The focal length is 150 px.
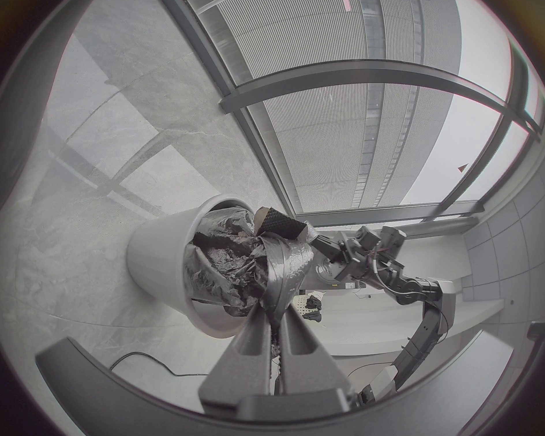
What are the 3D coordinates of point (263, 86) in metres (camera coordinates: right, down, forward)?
(-0.034, -0.504, 0.460)

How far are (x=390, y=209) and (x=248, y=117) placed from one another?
1584 mm

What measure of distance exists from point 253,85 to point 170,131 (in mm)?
395

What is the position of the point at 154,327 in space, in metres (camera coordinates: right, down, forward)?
(-0.262, 0.243, 0.231)

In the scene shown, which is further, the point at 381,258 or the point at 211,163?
the point at 211,163

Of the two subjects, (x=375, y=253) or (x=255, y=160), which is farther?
(x=255, y=160)

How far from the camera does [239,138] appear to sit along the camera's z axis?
66.7 centimetres

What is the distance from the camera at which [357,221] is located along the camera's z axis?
145.8cm

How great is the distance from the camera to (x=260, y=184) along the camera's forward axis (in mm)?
881

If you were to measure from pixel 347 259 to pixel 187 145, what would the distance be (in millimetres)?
499

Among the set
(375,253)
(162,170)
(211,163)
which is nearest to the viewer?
(375,253)

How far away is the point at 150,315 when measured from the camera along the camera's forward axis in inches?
9.09

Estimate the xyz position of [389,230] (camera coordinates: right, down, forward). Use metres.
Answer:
(0.231, 0.024, 0.248)

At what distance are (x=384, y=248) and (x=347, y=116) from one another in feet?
2.271

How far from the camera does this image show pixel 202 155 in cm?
44.9

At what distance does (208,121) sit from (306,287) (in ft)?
5.376

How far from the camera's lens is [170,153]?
1.084 feet

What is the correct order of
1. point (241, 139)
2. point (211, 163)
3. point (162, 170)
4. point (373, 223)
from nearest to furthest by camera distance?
point (162, 170), point (211, 163), point (241, 139), point (373, 223)

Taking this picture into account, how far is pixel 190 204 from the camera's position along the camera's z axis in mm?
400

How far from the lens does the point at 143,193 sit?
269mm

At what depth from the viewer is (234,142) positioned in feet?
2.062

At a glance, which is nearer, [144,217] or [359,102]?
[144,217]

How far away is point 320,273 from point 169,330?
1489mm
